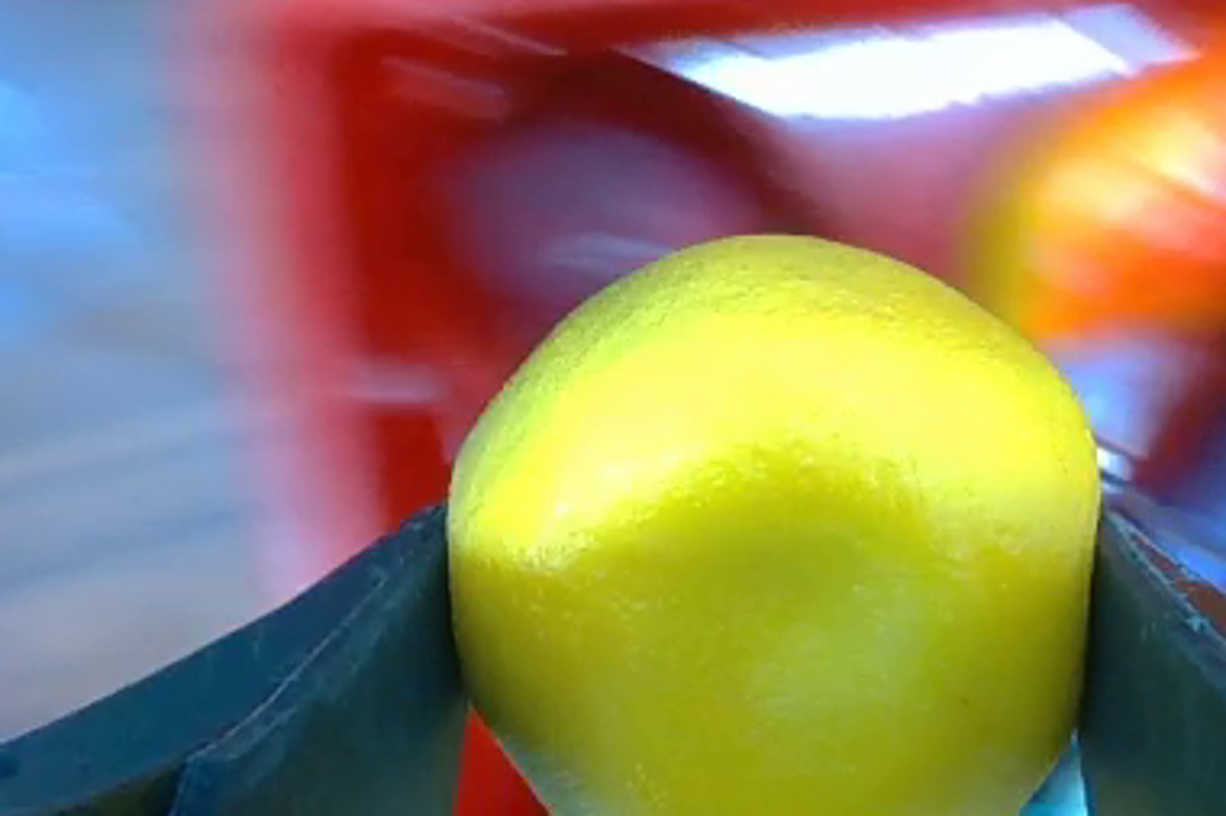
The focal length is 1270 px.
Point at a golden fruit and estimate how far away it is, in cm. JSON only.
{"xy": [772, 517], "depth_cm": 11.3}
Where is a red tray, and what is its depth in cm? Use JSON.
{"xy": [369, 56], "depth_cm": 26.5}
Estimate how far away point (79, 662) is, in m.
0.361
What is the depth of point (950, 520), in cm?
11.6
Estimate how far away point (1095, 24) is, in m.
0.300
